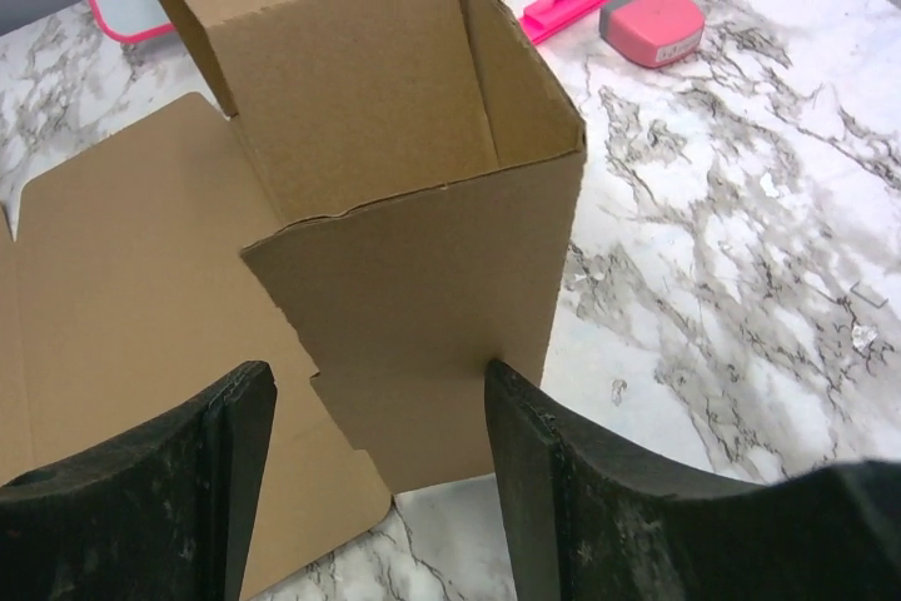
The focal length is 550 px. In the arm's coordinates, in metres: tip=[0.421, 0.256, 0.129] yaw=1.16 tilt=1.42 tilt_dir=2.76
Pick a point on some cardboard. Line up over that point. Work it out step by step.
Cardboard: at (328, 238)
Spot straight below the gripper: (377, 372)
Error right in the image ≈ 0.005 m, after correcting for the viewing angle (in raw pixels, the point is left of the landing spot)
Error up in the image ≈ 0.000 m
Image right, in the arm's axes = (cos(yaw), sin(yaw)) = (cos(1.16), sin(1.16)) = (0.399, 0.917)
Image up, in the arm's axes = (-sin(yaw), cos(yaw)) = (-0.917, 0.399)
Move = error right × image right + error up × image up = 0.005 × (0.399, 0.917) + 0.000 × (-0.917, 0.399) = (0.002, 0.005) m
New position = tip + move = (0.421, 0.256) + (0.002, 0.005) = (0.423, 0.261) m
Distance to move = √(0.002² + 0.005²) = 0.005 m
Lined up to begin with (within 0.02 m)? 0.005 < 0.02, so yes
